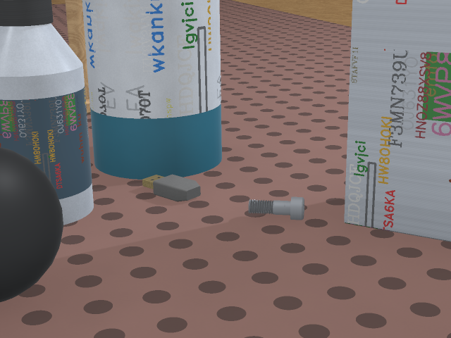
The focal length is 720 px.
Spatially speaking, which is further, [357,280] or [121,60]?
[121,60]

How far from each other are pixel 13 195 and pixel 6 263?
0.026 metres

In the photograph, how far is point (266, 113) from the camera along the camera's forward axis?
625 millimetres

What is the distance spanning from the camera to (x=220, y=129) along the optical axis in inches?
19.17

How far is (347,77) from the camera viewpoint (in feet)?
2.544

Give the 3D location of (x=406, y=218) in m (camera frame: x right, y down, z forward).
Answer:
(0.092, 0.025, 0.368)

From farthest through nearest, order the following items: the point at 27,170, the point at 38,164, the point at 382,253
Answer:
1. the point at 38,164
2. the point at 382,253
3. the point at 27,170

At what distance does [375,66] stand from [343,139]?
7.56 inches

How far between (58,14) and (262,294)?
1.262m

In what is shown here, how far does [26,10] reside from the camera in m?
0.364

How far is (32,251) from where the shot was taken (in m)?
0.285

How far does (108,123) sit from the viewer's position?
1.504 ft

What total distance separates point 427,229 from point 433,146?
4.4 centimetres

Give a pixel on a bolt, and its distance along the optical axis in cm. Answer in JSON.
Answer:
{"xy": [279, 207], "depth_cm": 38.9}

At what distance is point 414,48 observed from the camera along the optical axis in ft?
1.121

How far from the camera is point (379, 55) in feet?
1.151

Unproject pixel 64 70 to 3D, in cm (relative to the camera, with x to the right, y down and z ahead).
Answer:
(-8.3, -5.1, 37.1)

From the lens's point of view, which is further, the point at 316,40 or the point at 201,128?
the point at 316,40
